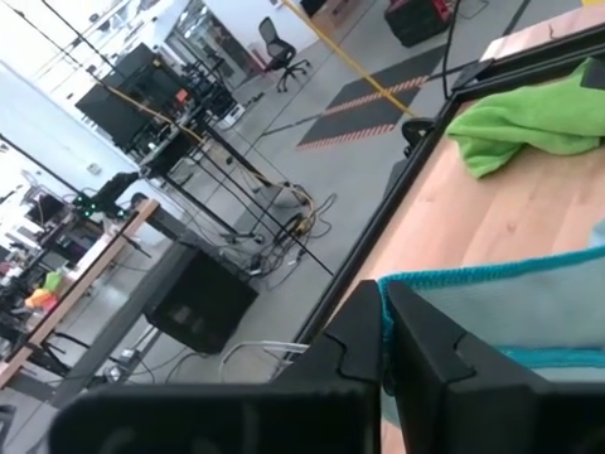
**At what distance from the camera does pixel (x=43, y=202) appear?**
around 3.88 m

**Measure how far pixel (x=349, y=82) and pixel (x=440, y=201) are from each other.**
around 4.15 m

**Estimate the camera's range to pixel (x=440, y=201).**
around 0.55 m

